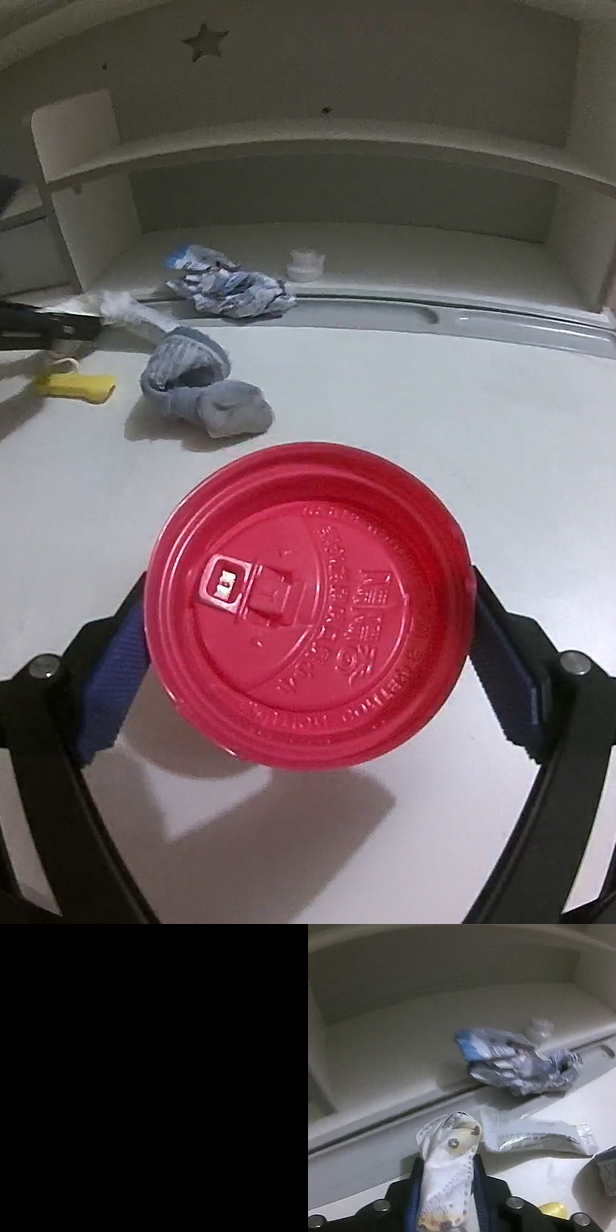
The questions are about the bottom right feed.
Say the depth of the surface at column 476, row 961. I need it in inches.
10.8 in, roughly.
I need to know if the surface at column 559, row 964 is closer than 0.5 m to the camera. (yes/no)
Yes
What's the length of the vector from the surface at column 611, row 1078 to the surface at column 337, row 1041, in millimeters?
~282 mm
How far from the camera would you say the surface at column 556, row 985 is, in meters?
It's 0.341 m away.
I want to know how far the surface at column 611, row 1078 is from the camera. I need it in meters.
Maybe 0.193 m.
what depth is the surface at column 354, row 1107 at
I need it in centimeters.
Close to 14.3 cm.
